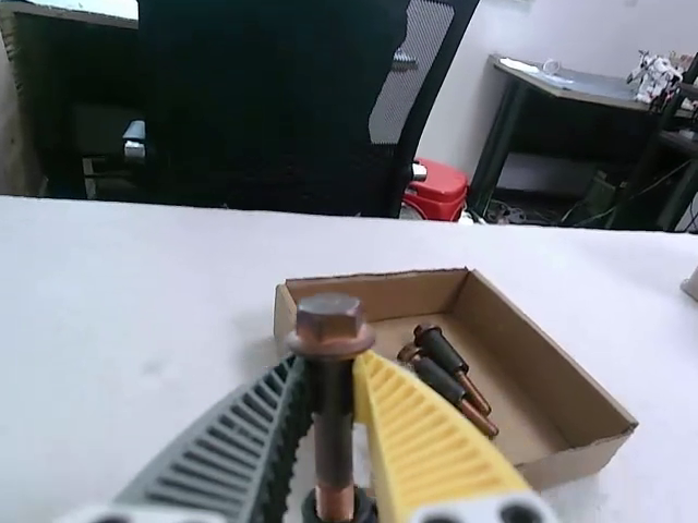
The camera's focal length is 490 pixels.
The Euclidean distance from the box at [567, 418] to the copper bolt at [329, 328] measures 9 inches.
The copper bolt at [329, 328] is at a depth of 4 inches.
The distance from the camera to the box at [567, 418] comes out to 11 inches.
